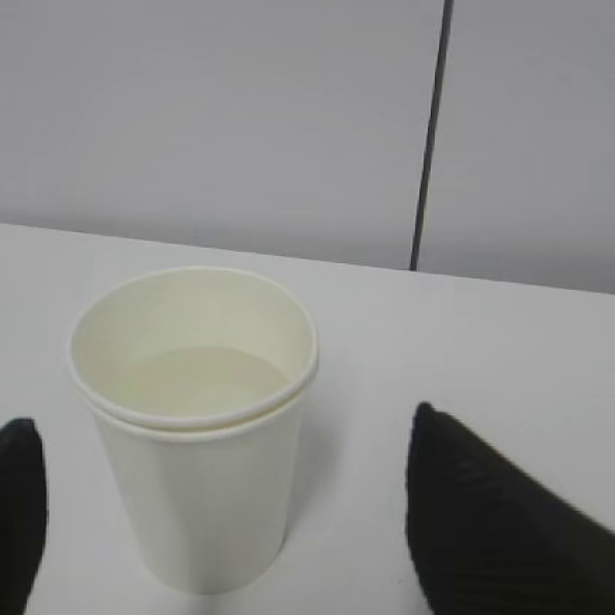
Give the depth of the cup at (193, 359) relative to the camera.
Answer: Approx. 24.5 centimeters
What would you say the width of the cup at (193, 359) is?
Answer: Approx. 6.0 centimeters
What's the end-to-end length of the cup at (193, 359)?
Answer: Approx. 10.3 centimeters
